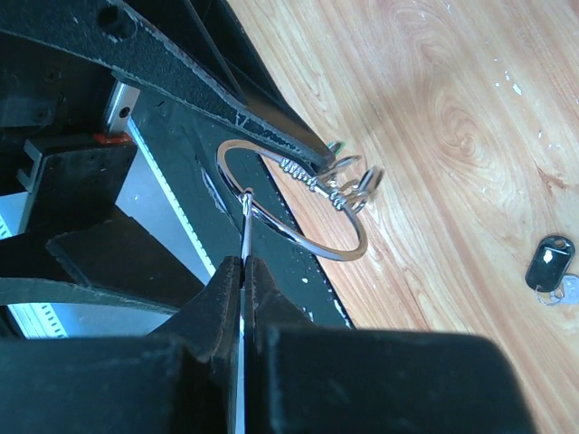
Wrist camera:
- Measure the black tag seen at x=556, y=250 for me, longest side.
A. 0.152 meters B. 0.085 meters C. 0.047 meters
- C
